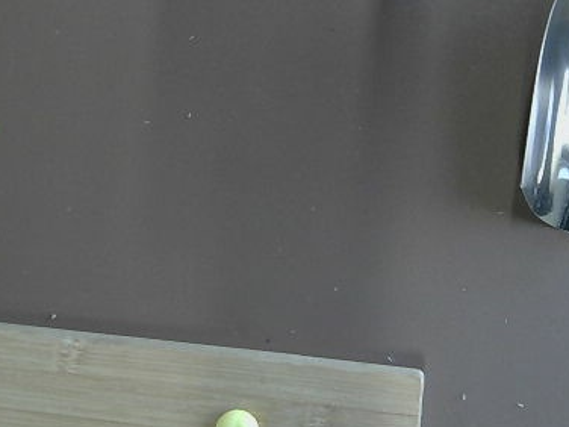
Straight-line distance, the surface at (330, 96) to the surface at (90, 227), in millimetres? 150 mm
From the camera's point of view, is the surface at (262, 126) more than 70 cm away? No
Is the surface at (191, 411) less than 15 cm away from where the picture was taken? No
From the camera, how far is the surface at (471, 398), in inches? 14 in
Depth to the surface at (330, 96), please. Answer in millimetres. 371 mm
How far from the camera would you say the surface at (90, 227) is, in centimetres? 40 cm
